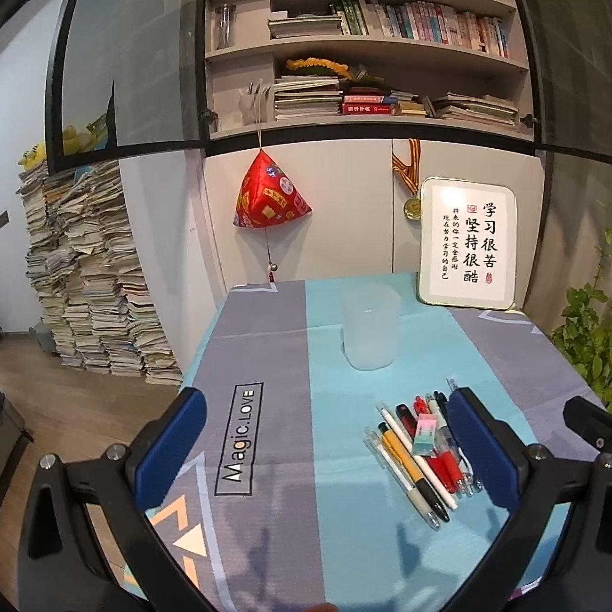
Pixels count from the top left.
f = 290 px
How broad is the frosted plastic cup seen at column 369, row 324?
Approximately 7.3 centimetres.
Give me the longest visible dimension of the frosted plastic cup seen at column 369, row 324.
Approximately 11.8 centimetres.
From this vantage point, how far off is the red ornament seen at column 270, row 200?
Approximately 61.0 centimetres.
